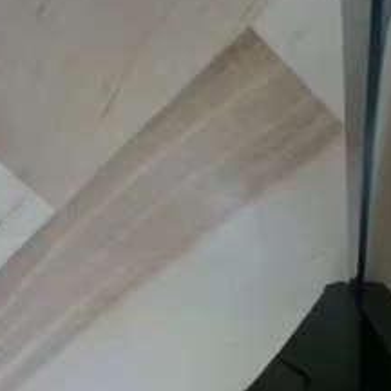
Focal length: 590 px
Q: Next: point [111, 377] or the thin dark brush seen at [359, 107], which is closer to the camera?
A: The thin dark brush seen at [359, 107], it seems.
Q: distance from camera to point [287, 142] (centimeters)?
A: Maybe 9.1 centimeters.
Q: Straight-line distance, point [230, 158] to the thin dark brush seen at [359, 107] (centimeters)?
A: About 2.2 centimeters.
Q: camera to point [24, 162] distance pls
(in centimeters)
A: Depth: 10.7 centimeters.
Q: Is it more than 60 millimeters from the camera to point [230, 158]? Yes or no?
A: Yes.
